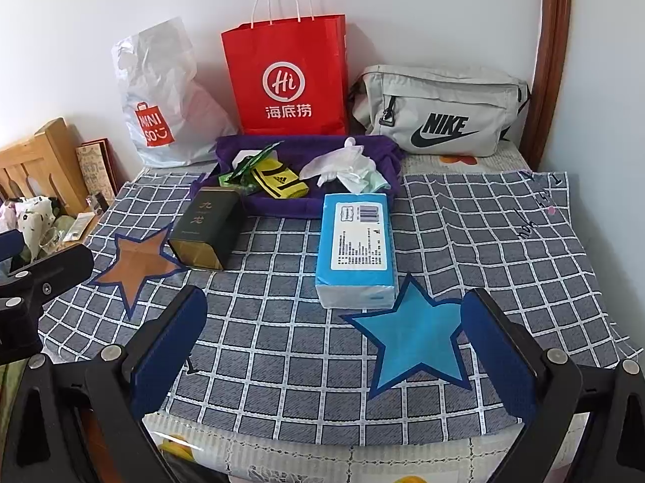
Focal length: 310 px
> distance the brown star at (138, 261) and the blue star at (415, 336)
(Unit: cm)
43.5 cm
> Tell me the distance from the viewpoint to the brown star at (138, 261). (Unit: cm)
42.7 cm
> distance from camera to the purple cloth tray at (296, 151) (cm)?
63.0 cm
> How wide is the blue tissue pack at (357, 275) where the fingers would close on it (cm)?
9.0 cm
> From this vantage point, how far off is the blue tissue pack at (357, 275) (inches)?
13.2 in
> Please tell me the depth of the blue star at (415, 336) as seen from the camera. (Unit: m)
0.323 m
